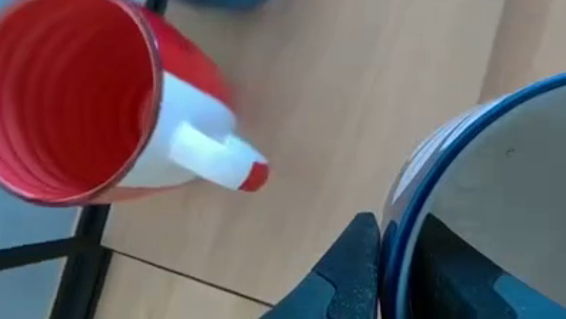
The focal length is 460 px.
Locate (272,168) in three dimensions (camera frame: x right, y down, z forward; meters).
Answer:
(-0.005, 0.005, 0.273)

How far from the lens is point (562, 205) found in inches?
3.79

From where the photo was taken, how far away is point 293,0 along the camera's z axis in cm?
27.4

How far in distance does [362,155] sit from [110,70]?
136 millimetres

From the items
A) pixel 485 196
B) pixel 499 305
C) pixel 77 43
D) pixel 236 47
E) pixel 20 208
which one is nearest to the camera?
pixel 499 305

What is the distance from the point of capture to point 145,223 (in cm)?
29.5

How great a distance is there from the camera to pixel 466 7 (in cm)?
24.5

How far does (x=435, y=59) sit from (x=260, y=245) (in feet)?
0.48

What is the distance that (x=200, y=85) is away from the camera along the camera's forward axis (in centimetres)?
21.7

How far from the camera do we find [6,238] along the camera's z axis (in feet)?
4.67

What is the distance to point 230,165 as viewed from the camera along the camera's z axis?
0.642 ft

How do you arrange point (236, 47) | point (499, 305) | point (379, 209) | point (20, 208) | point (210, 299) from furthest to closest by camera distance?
point (20, 208), point (210, 299), point (236, 47), point (379, 209), point (499, 305)

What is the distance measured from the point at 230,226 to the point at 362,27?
0.455ft

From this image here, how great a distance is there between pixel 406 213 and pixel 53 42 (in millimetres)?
191

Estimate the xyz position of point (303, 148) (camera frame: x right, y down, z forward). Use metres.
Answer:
(0.013, -0.007, 0.268)

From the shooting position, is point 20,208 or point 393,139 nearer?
point 393,139

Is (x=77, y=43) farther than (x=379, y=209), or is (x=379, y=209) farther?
(x=379, y=209)

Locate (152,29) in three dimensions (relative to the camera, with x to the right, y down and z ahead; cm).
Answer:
(-5.0, -5.1, 18.7)

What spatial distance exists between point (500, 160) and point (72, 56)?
0.646 ft

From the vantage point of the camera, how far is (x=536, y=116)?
88 mm

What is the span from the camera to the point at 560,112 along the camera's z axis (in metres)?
0.09

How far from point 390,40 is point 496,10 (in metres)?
0.06

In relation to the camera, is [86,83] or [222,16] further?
[222,16]
